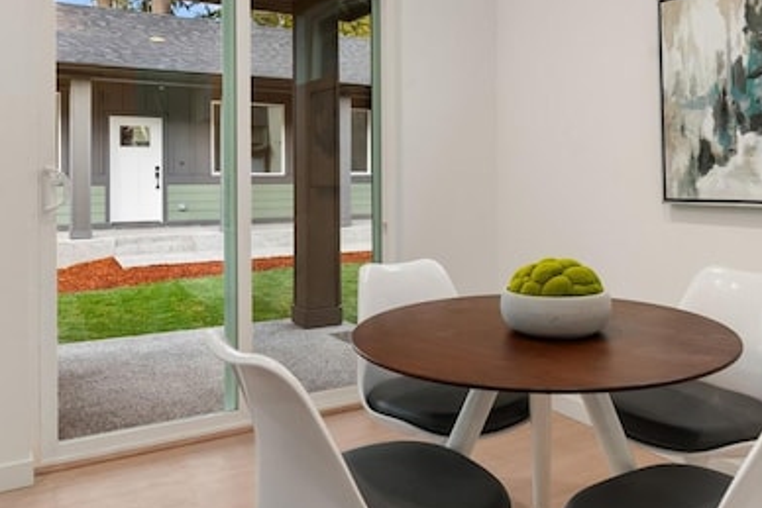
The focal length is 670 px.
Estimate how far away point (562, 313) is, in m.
1.721
